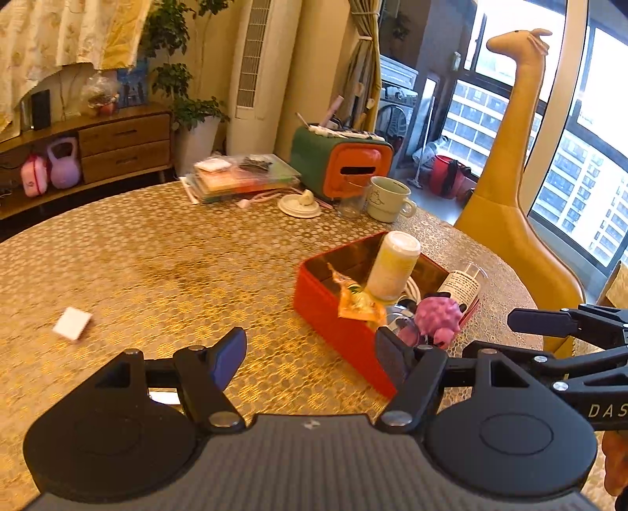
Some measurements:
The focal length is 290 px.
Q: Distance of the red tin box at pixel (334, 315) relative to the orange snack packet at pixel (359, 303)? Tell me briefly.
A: approx 29 mm
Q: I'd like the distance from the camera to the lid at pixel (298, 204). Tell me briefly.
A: 575 mm.
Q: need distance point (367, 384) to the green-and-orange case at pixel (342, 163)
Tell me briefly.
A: Close to 413 mm.
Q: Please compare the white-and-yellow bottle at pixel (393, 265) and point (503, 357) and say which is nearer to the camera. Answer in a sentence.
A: Point (503, 357) is closer to the camera.
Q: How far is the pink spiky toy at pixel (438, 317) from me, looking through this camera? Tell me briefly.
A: Depth: 269 mm.
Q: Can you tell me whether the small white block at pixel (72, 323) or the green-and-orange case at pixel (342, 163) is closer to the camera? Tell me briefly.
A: Closer: the small white block
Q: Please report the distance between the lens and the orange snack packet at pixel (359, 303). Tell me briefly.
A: 296 mm from the camera.
